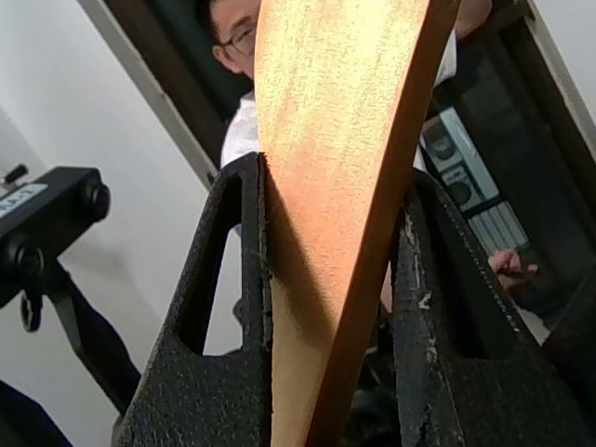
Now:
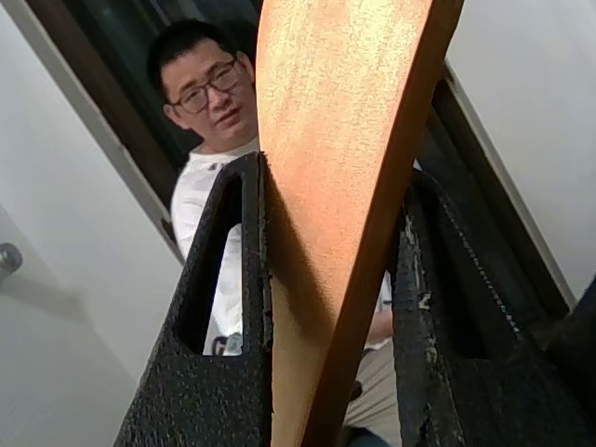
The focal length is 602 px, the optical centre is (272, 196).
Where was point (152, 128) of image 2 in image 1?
[197, 76]
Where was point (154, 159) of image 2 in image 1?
[200, 108]
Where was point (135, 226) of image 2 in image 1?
[179, 180]
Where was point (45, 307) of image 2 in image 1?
[87, 266]
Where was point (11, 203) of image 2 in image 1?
[49, 155]
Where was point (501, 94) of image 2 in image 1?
[589, 34]
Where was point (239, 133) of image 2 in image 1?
hidden
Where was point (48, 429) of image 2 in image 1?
[93, 393]
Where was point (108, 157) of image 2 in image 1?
[151, 107]
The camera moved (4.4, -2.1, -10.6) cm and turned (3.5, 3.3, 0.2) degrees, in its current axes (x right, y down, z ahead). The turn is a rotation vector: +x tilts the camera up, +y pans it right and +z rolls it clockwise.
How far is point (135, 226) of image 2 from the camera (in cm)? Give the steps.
Same point in image 1: (179, 180)
Lens distortion: small
Corrected for the turn = (179, 180) rotated by (-3.5, -3.3, -0.2) degrees = (143, 217)
Disparity in y = 217 - 226 = -9 px, too small to triangulate
Depth: about 147.7 cm
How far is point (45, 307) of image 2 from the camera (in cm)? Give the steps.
Same point in image 1: (87, 266)
Lens distortion: small
Corrected for the turn = (87, 266) rotated by (-3.5, -3.3, -0.2) degrees = (47, 306)
Disparity in x = 47 - 45 = 2 px, too small to triangulate
Depth: about 144.2 cm
